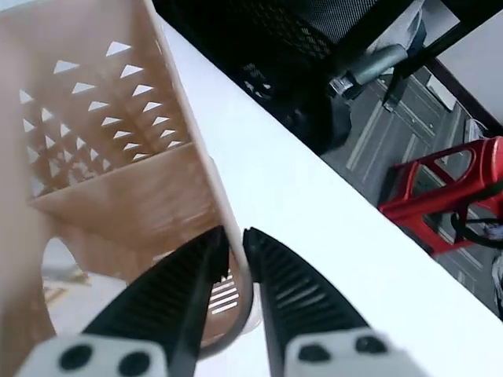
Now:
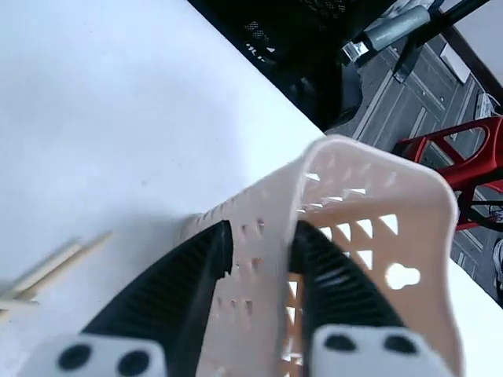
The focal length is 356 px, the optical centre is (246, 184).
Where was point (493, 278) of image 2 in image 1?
[494, 295]
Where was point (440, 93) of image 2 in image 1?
[429, 120]
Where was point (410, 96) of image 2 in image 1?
[400, 123]
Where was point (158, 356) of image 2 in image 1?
on the gripper
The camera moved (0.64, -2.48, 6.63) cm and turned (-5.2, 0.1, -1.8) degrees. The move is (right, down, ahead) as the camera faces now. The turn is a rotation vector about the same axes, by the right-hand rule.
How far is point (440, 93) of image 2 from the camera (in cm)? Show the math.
In image 1: (429, 120)
Lens distortion: small
With the camera's turn undone = (429, 120) rotated by (5.2, -0.1, 1.8) degrees = (434, 92)
Disparity in x = 434 − 440 = -6 px, too small to triangulate
Depth by eye ≈ 170.0 cm
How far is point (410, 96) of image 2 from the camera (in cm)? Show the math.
In image 1: (400, 123)
Lens distortion: small
With the camera's turn undone = (400, 123) rotated by (5.2, -0.1, 1.8) degrees = (405, 94)
Disparity in x = 405 − 410 = -5 px, too small to triangulate
Depth by eye ≈ 159.7 cm
